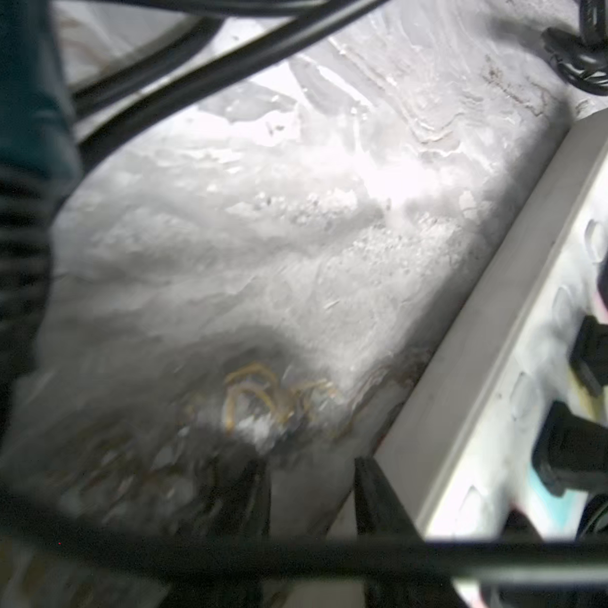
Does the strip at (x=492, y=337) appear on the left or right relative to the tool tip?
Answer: right
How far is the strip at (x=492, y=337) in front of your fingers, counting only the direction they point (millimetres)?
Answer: 39
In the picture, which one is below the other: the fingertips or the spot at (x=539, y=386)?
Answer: the fingertips
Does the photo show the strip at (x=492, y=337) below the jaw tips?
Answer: no
